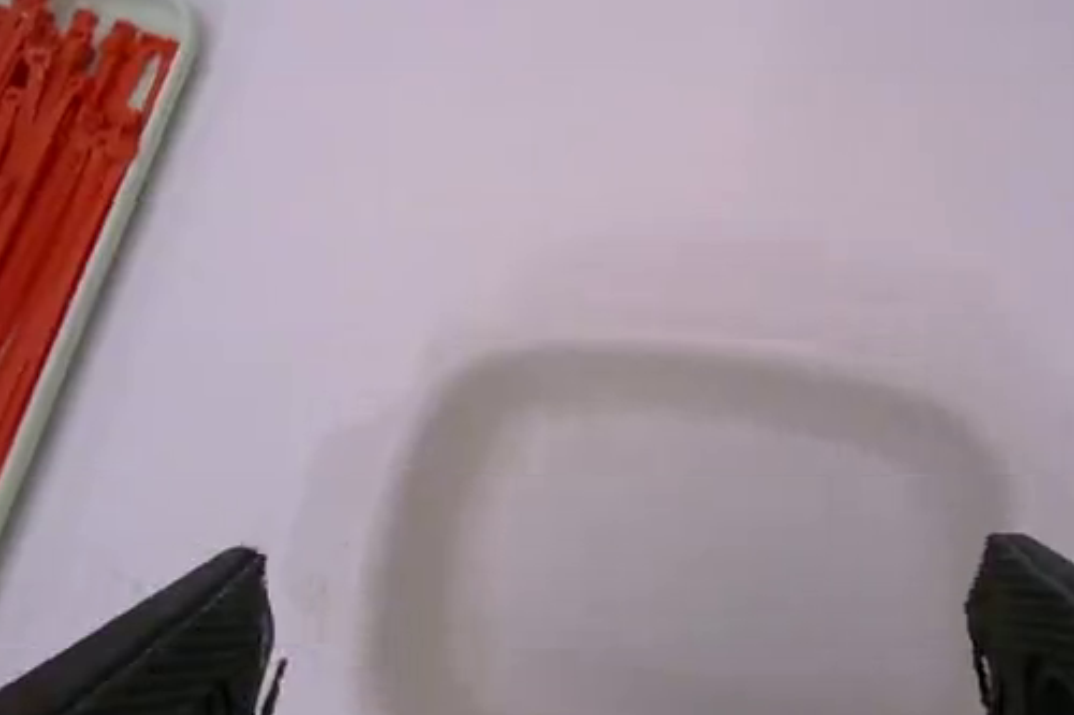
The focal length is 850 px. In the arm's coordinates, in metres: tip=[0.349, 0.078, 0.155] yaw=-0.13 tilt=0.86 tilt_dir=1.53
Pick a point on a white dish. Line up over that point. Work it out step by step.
White dish: at (684, 550)
Spot straight below the gripper: (691, 618)
Offset right in the image ≈ -0.002 m
Offset up in the image ≈ 0.020 m
Image right, in the arm's axes = (cos(yaw), sin(yaw)) = (cos(-0.13), sin(-0.13)) = (0.992, -0.130)
Image up, in the arm's axes = (-sin(yaw), cos(yaw)) = (0.130, 0.992)
Move = offset right × image right + offset up × image up = -0.002 × (0.992, -0.130) + 0.020 × (0.130, 0.992) = (0.001, 0.020) m
Target = tip + move = (0.349, 0.078) + (0.001, 0.020) = (0.350, 0.098) m
Distance to move = √(0.001² + 0.020²) = 0.02002 m
Lined up before moving (within 0.02 m)? 0.02002 ≥ 0.02, so no
